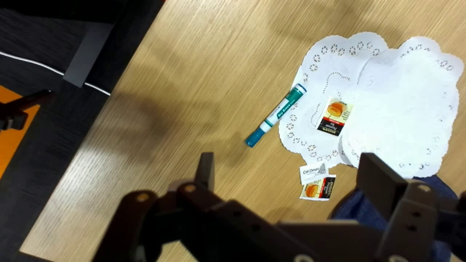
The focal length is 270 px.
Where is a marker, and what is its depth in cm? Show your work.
Position in the image: (275, 116)
Edge pixels: (247, 145), (302, 86)
Span in pixels = sqrt((302 - 247)**2 + (145 - 86)**2) = 81 px
Physical span ~ 12.9 cm
Depth = focal length * physical span / span in pixels = 270 * 12.9 / 81 = 43.0 cm
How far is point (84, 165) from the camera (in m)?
0.419
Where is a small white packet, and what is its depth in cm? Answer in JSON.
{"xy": [314, 172], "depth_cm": 49.5}
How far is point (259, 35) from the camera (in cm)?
40.1
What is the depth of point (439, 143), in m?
0.499
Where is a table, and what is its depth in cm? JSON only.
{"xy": [204, 73], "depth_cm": 40.6}
